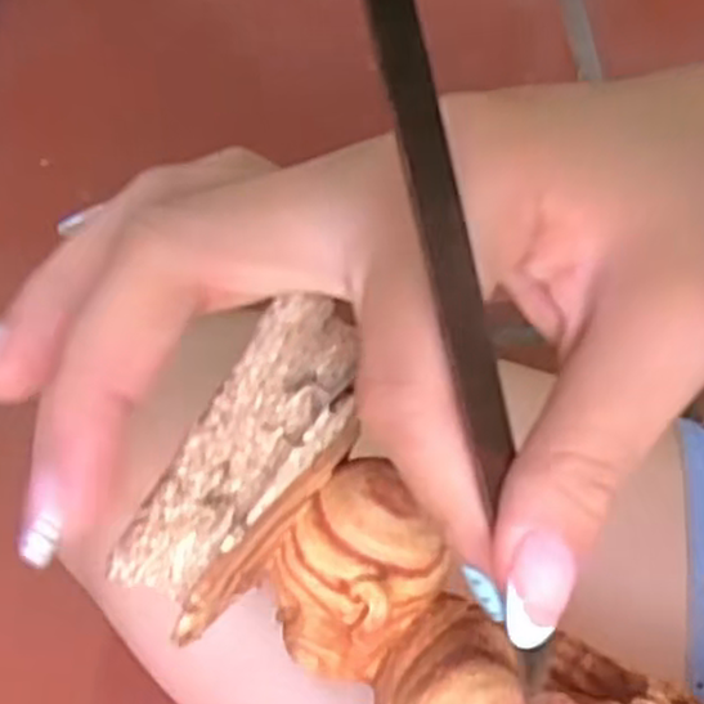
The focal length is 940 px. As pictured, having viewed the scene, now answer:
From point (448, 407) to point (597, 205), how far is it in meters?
0.04

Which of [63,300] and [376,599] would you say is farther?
[376,599]

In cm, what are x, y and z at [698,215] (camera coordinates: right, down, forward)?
(5.9, -2.3, 16.7)

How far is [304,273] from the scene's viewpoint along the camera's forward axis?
0.17 m

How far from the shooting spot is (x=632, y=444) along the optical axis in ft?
0.52

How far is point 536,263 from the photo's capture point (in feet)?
0.57

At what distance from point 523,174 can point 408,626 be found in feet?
0.34

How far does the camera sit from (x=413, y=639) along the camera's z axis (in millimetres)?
206

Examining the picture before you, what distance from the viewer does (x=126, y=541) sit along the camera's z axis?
0.19m

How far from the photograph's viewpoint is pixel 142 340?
6.06 inches

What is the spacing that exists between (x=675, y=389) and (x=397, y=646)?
88 millimetres

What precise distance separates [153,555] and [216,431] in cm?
2.9

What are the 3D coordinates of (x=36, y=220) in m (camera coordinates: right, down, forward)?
(-0.220, -0.089, 0.669)

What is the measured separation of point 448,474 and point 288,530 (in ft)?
0.21

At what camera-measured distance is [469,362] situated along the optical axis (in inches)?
6.10

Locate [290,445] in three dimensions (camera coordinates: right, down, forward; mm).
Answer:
(-13, 20, 193)

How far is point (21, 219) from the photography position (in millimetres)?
670

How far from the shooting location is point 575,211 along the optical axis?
166mm

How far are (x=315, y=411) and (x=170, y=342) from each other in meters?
0.05
